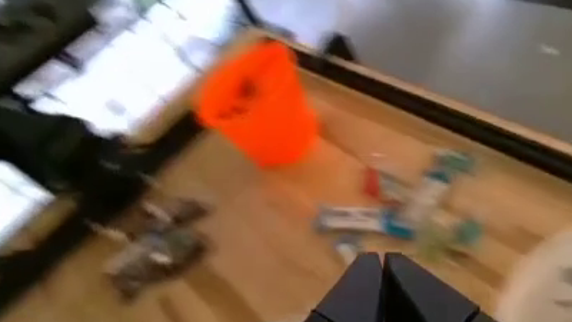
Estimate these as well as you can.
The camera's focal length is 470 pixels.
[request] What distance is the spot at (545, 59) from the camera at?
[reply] About 1.724 metres.
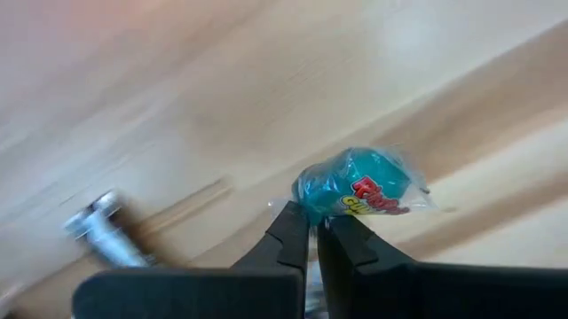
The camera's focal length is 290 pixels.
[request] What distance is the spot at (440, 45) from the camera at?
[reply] About 0.122 metres.
